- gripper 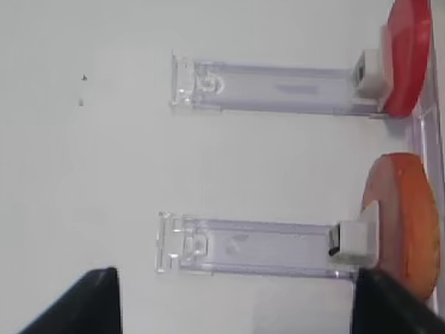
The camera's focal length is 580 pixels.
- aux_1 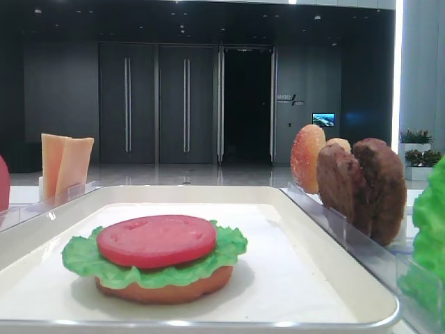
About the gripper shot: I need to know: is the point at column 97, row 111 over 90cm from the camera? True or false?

False.

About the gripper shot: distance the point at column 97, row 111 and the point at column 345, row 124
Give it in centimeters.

17.1cm.

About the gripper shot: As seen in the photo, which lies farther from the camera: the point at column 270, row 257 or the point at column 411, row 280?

The point at column 270, row 257.

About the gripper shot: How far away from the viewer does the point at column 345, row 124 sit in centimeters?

40.2cm.

